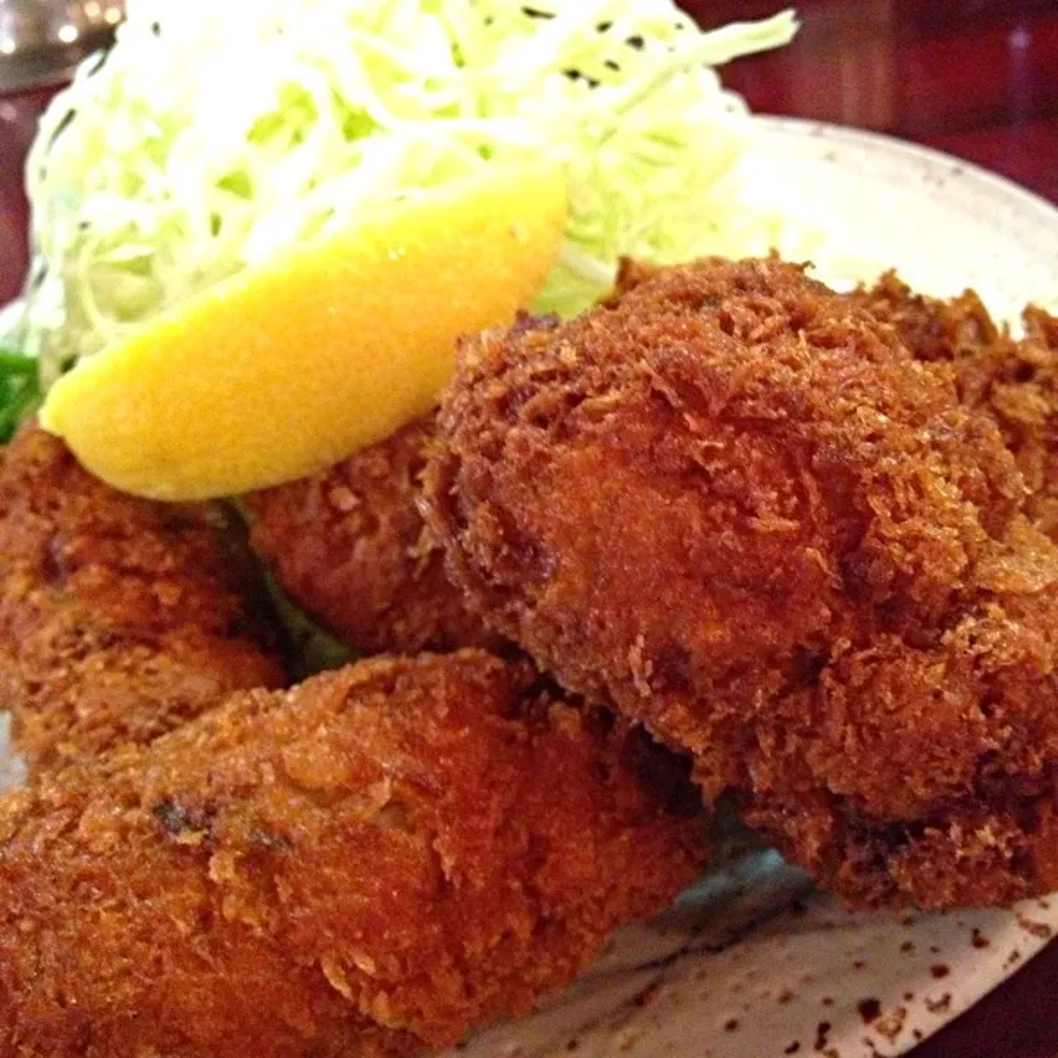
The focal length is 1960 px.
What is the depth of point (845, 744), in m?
0.20
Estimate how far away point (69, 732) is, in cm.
23.9
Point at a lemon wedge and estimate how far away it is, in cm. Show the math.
Pixel: (310, 346)
Edges: (81, 460), (566, 209)
Size in pixels = √((566 − 81)² + (460 − 209)²) = 546 px
Physical size ≈ 7.0 cm
Depth = focal length × physical size ÷ size in pixels = 1960 × 7.0 ÷ 546 = 25.1 cm
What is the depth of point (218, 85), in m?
0.29
